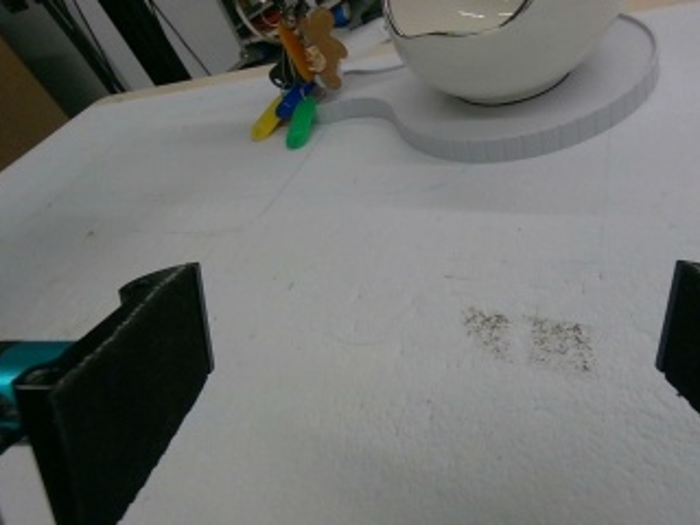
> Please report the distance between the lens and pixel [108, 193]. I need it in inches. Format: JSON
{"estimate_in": 17.2}
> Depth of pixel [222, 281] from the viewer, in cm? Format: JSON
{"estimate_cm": 28.1}
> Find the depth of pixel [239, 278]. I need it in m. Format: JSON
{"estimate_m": 0.275}
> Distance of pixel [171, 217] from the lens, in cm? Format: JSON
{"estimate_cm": 35.9}
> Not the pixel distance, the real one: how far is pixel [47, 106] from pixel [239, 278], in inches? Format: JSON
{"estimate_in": 77.3}
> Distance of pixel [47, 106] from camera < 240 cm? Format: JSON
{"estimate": true}
